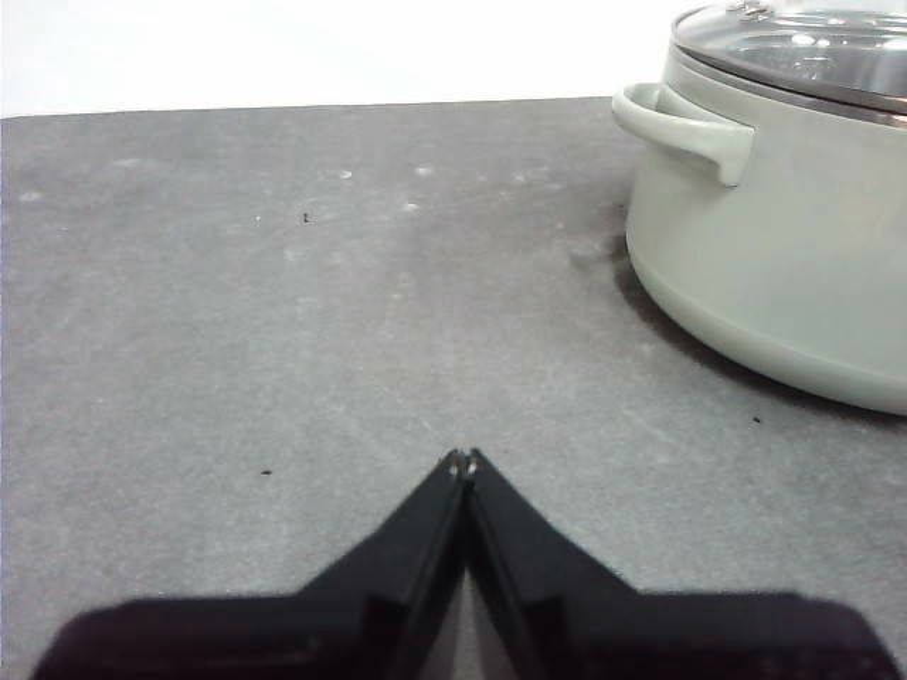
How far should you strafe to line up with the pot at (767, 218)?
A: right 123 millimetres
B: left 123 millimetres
A
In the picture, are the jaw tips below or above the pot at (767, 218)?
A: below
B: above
A
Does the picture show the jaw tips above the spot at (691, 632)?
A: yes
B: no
A
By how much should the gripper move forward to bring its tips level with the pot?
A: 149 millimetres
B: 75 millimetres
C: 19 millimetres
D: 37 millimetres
A
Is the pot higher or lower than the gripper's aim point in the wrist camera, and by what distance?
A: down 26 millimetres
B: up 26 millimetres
B
